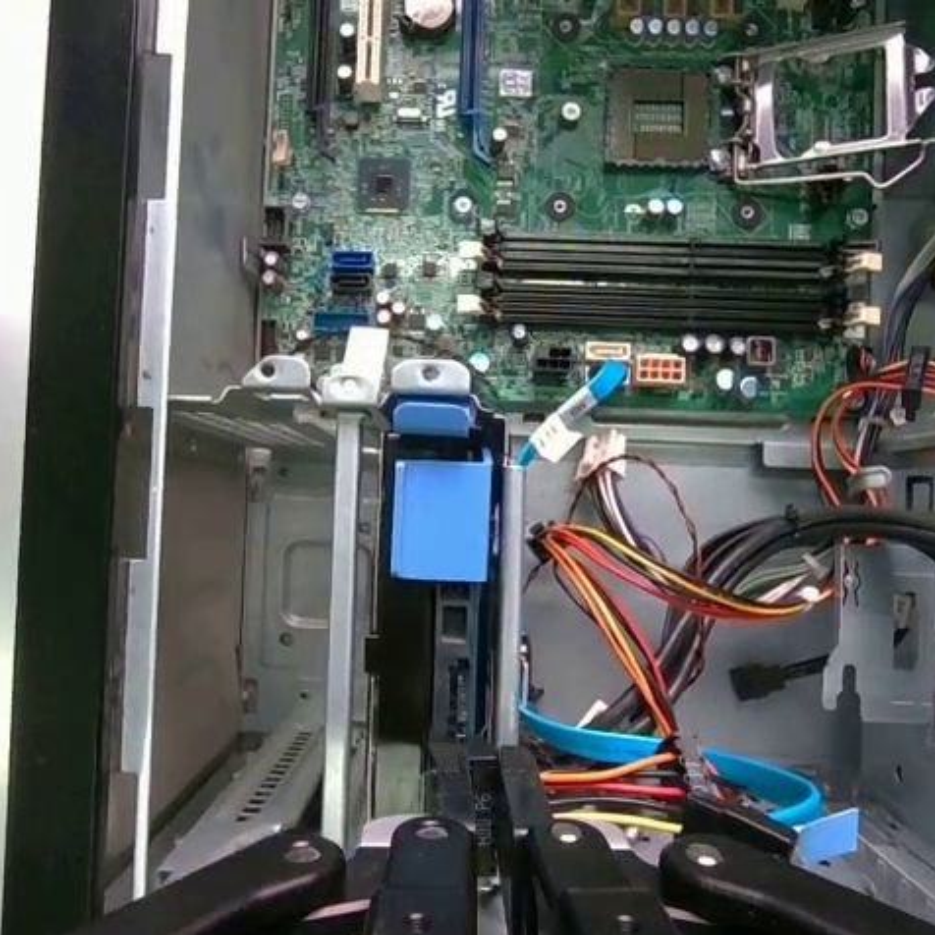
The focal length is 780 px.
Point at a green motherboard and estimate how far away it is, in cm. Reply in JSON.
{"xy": [584, 138], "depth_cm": 31.4}
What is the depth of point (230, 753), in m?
0.29
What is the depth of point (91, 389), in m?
0.16
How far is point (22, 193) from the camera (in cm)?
34.0
